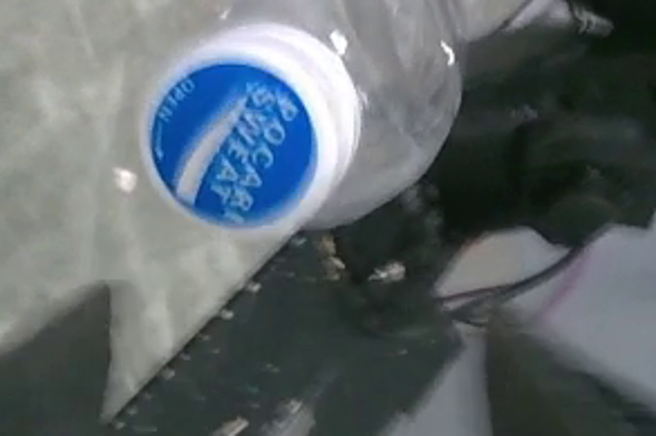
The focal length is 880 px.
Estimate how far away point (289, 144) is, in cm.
12.2
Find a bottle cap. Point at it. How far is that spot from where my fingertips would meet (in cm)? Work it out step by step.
Where the fingertips would meet: at (298, 309), depth ≈ 14.9 cm
Bottle cap: at (254, 115), depth ≈ 12.2 cm
Forward = object depth - fingertip depth = 12.2 - 14.9 = -2.7 cm
Right of the fingertips ≈ -0.5 cm
Down from the fingertips ≈ -3.0 cm
Straight-line distance = √(forward² + right² + down²) = √((-2.7)² + (-0.5)² + (-3.0)²) = 4.1 cm
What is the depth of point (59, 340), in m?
0.12
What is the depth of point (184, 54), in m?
0.12
